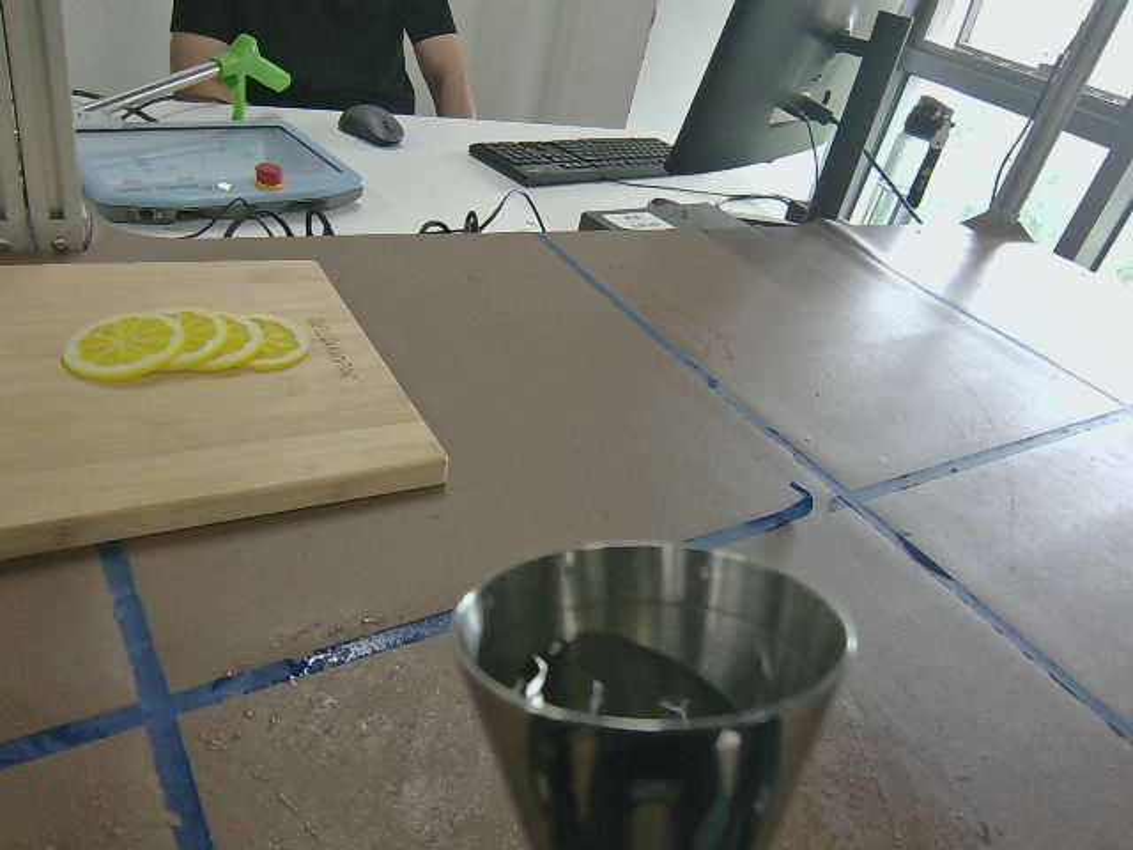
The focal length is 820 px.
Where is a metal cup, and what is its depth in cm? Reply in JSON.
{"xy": [655, 680], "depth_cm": 13.7}
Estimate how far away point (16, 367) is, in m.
0.411
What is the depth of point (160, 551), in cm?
35.8
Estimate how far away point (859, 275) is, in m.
0.875
